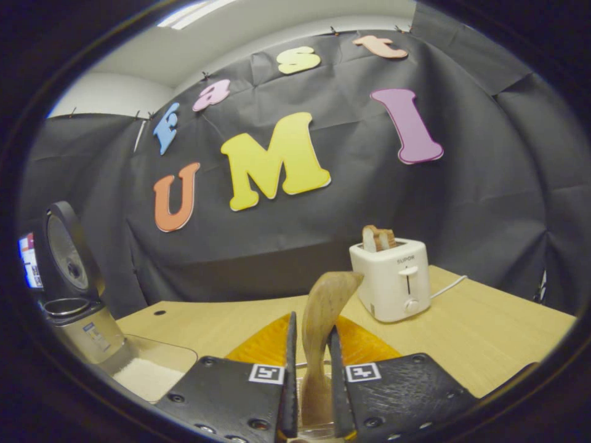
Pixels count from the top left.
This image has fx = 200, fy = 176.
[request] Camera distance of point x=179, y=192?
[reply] 792mm
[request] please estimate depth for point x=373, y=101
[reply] 522mm
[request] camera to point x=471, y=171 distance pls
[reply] 422mm
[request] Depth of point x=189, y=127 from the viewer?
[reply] 816mm
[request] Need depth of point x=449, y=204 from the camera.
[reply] 468mm
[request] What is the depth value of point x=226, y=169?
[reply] 709mm
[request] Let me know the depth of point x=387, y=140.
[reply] 510mm
